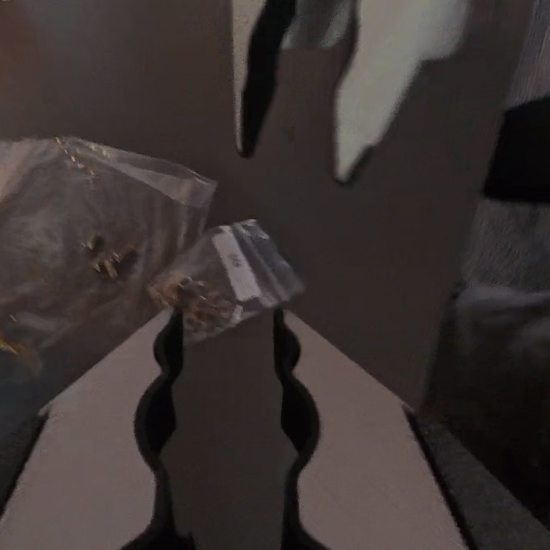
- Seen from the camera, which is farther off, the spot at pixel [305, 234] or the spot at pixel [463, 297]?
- That would be the spot at pixel [463, 297].
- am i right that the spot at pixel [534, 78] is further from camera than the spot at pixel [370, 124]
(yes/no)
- yes
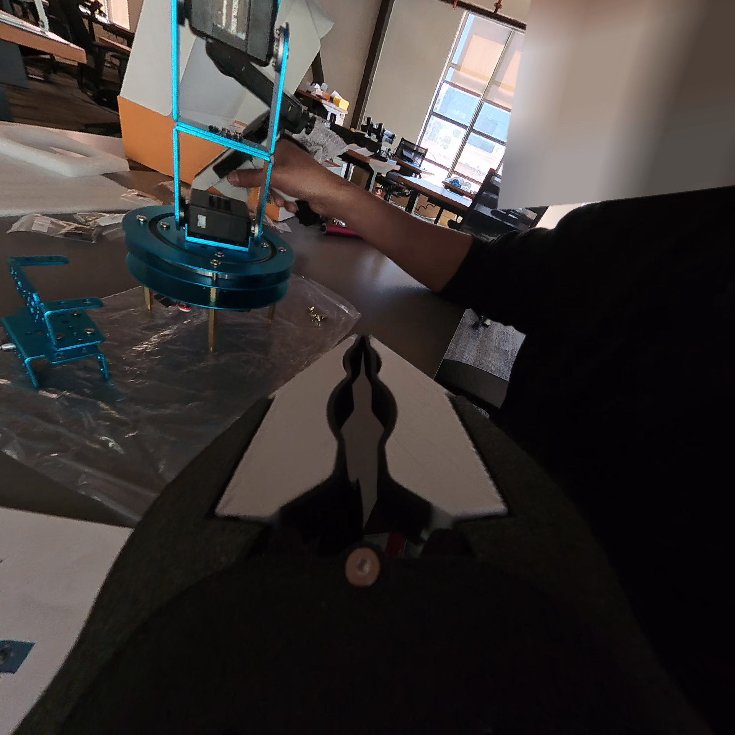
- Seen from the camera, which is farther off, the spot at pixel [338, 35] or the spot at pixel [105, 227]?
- That would be the spot at pixel [338, 35].
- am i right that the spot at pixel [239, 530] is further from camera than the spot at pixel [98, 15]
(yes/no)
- no
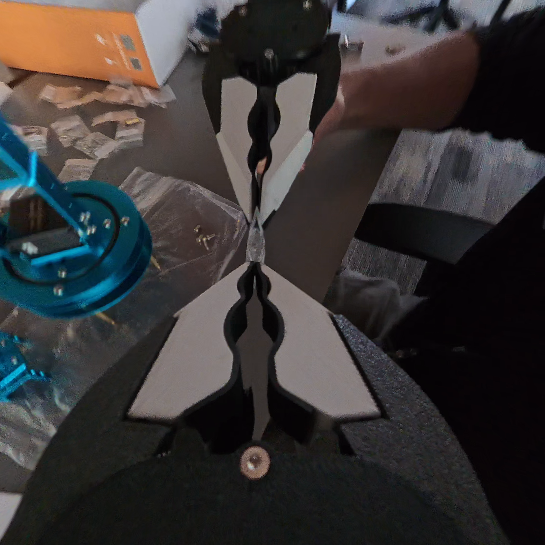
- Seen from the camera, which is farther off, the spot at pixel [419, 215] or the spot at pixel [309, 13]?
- That would be the spot at pixel [419, 215].
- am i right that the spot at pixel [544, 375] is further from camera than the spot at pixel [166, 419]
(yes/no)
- yes
